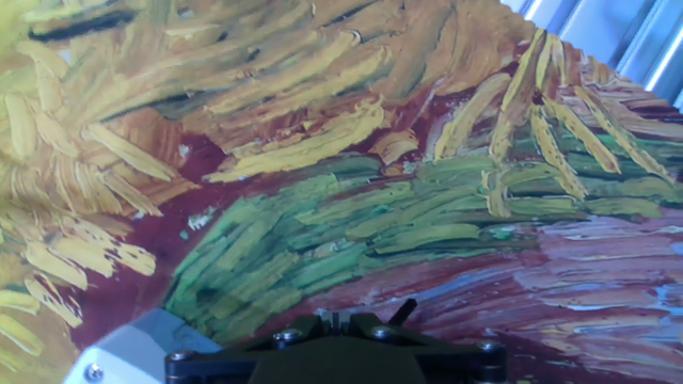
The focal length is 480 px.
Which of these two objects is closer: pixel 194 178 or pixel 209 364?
pixel 209 364

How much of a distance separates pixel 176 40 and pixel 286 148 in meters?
0.09

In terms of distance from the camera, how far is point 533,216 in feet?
0.89

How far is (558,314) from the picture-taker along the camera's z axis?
270 mm

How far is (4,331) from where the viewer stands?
10.51 inches

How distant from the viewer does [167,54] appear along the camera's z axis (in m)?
0.27

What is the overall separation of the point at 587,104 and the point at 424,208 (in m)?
0.11

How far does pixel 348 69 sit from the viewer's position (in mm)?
271

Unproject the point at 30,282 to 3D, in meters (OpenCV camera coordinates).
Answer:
(-0.174, 0.052, 0.267)

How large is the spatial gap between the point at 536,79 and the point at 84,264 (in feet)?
0.89

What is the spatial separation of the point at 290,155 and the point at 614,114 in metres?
0.18

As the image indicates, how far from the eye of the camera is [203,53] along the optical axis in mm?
270

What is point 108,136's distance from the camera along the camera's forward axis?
10.57 inches

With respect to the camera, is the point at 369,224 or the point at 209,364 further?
the point at 369,224

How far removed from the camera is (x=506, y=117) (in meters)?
0.27

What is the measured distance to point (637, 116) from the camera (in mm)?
272

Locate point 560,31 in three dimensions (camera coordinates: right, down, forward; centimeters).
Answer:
(12.2, -8.8, 27.3)

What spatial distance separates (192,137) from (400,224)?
0.13 metres

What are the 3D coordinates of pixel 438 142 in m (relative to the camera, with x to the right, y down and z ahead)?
(0.053, -0.026, 0.271)
